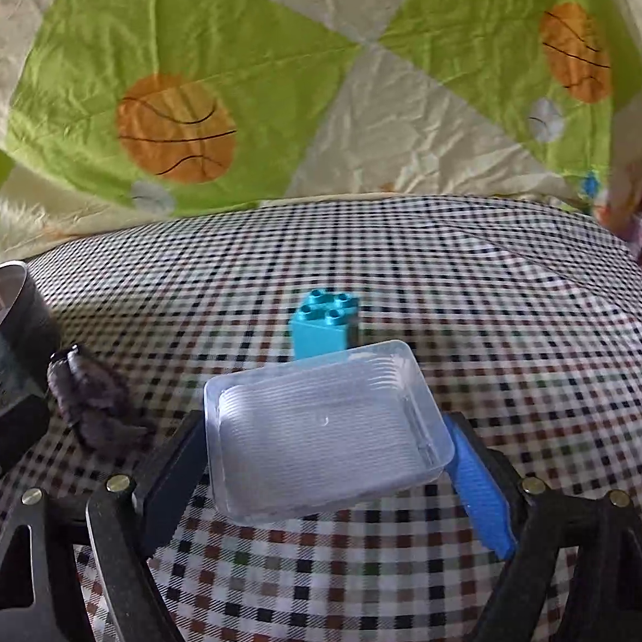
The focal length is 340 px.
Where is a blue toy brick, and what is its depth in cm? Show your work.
Pixel: (322, 326)
Opposite edges: (289, 324), (357, 324)
Size in the image = 357 − 289 = 68 px
Real size ≈ 3.7 cm
Distance from the camera = focal length × real size / size in the image = 340 × 3.7 / 68 = 18.5 cm
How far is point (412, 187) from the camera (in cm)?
40.9
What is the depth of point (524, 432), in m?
0.154
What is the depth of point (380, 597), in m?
0.100
